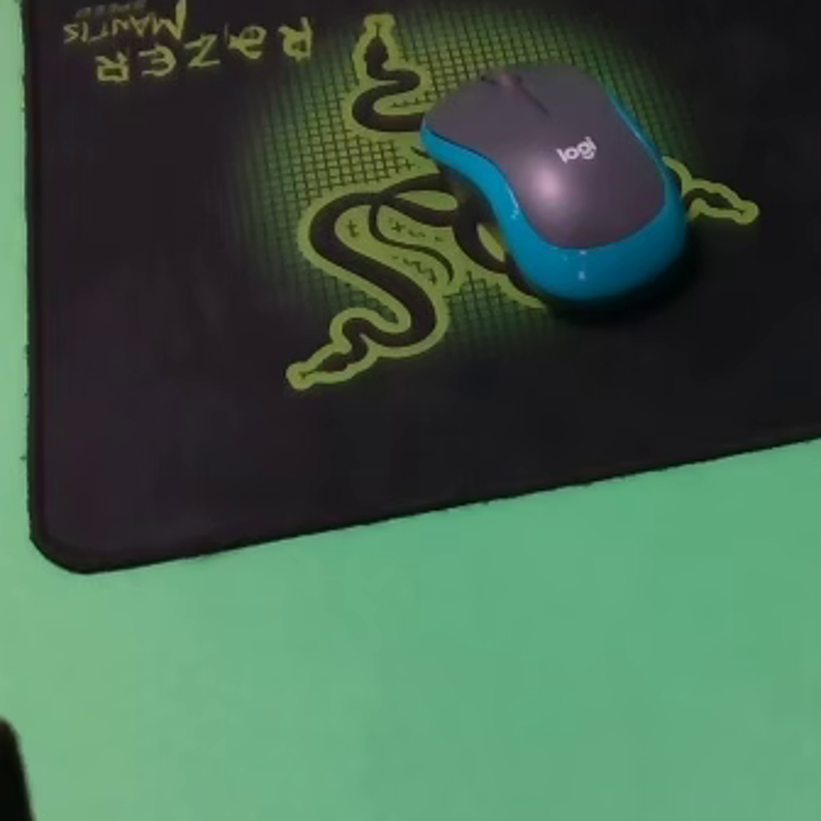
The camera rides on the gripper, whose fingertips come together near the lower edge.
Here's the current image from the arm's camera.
If the hand keeps moving straight where it points, how far until the fingertips are level with the mouse in inches?
Answer:
~12.2 inches
Exercise: find the lateral displacement from the fingertips to the mouse. In inches, please.
Answer:
left by 0.2 inches
